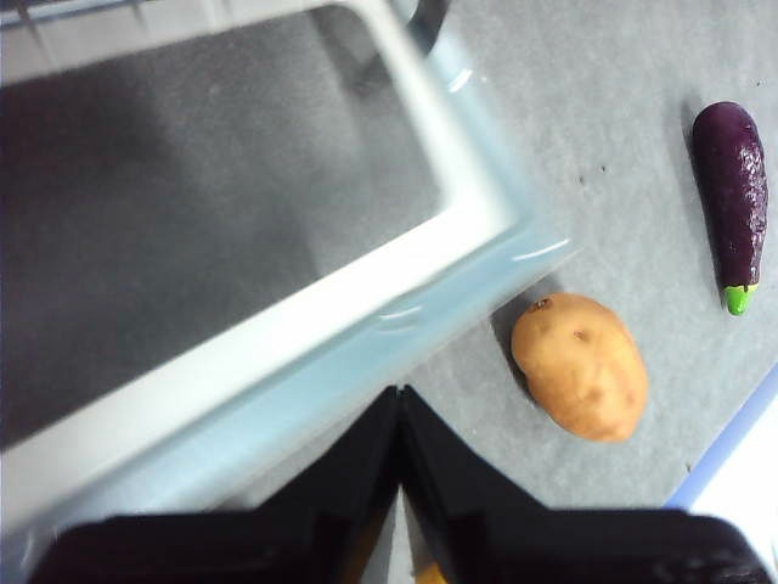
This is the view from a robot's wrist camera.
Since the potato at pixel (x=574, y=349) won't move, the long dark purple eggplant must go to the left in the image to meet it.
In distance from the camera, the potato compared with the green cap at pixel (x=738, y=295) is closer.
Horizontally in the image, the potato is, relative to the green cap at pixel (x=738, y=295), to the left.
Sliding the long dark purple eggplant over to the green cap at pixel (x=738, y=295) would move it in the image in this vertical direction: down.
Toward the potato, the long dark purple eggplant must move in the image in this vertical direction: down.
